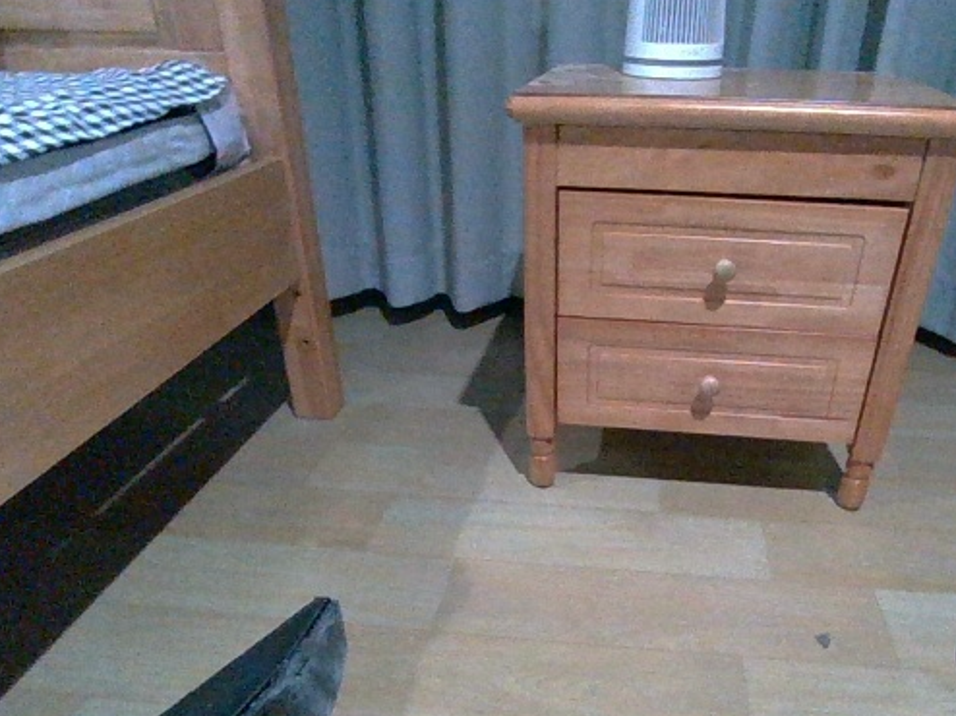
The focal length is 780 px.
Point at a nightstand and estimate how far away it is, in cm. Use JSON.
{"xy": [732, 235], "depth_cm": 81.3}
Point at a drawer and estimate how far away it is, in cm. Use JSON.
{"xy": [809, 266], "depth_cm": 82.1}
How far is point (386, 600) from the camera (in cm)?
83.9
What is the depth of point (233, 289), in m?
0.848
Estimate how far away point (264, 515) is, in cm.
96.9
